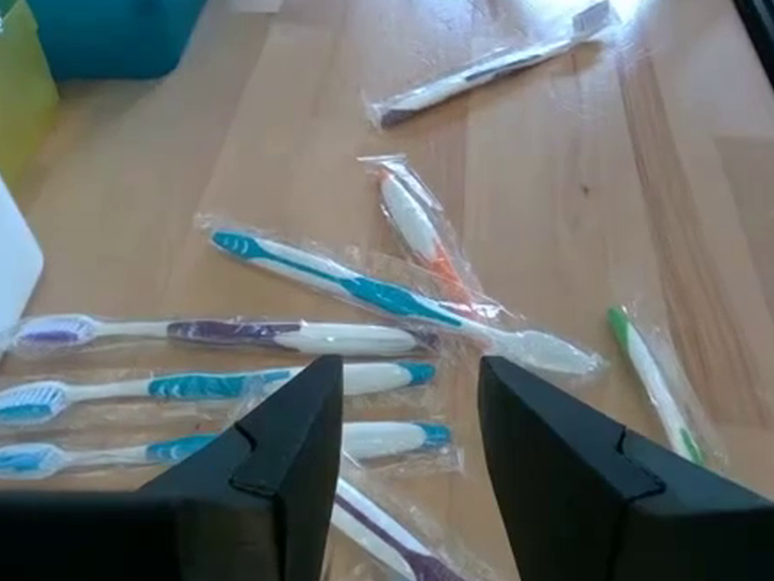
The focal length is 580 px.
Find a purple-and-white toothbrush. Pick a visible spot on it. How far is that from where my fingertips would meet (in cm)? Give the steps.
Where the fingertips would meet: at (409, 380), depth ≈ 11.0 cm
Purple-and-white toothbrush: at (57, 333), depth ≈ 25.4 cm
Ahead = object depth − fingertip depth = 25.4 − 11.0 = 14.4 cm
Right of the fingertips ≈ -14.3 cm
Down from the fingertips ≈ 0.5 cm
Straight-line distance = √(ahead² + right² + down²) = √(14.4² + (-14.3)² + 0.5²) = 20.3 cm
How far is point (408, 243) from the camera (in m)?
0.284
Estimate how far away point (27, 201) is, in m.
0.314
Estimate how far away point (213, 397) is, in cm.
23.8
